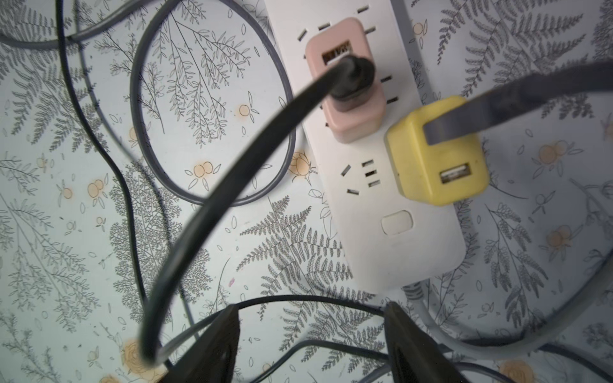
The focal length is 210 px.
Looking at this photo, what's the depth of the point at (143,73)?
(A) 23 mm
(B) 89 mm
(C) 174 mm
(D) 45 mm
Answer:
(C) 174 mm
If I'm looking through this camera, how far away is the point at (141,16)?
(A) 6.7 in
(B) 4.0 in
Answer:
(A) 6.7 in
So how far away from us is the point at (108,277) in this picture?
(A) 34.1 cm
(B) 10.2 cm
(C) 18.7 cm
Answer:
(C) 18.7 cm
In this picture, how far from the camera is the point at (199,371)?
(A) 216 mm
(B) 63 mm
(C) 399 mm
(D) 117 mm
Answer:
(B) 63 mm
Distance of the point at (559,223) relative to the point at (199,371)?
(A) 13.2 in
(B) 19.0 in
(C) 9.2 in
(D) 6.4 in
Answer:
(C) 9.2 in
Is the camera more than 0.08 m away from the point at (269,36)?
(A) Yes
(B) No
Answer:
(A) Yes
